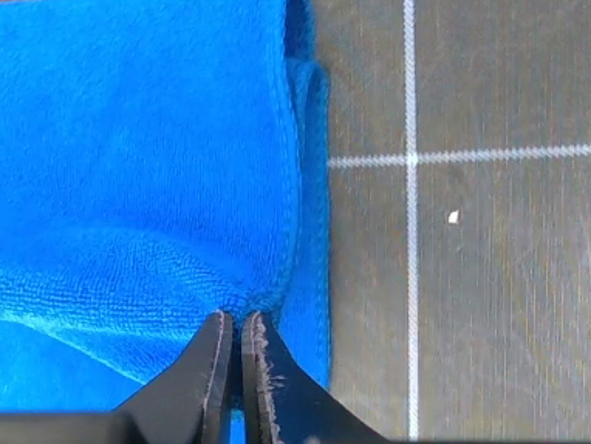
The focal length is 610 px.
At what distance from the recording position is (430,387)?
20.7 centimetres

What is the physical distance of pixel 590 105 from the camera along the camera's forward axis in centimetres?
19.3

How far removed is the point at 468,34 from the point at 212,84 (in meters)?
0.082

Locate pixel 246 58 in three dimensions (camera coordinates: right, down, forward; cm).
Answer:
(-1.5, -5.0, 19.0)

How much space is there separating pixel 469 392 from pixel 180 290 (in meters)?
0.111

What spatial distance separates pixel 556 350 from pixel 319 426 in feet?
0.470

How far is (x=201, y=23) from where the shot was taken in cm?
19.6

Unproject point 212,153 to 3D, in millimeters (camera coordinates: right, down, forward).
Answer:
(-26, -21, 186)

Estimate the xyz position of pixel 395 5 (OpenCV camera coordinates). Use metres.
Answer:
(0.032, -0.069, 0.202)

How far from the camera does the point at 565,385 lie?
0.198m

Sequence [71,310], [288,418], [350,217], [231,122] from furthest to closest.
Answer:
[350,217], [231,122], [71,310], [288,418]

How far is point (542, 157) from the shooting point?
0.196 m

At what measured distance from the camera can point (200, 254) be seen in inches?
6.30

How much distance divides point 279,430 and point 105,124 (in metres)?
0.148

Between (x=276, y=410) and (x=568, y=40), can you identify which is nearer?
(x=276, y=410)

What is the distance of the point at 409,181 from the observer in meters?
0.204

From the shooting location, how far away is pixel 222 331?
0.127 metres

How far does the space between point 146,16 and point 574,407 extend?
19.0cm

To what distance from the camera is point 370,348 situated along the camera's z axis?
0.688ft

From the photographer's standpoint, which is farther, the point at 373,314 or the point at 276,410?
the point at 373,314

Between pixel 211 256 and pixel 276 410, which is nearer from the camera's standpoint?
pixel 276 410

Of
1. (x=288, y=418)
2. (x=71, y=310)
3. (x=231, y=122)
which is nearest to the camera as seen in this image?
(x=288, y=418)

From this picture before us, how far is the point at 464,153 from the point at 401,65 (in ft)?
0.115
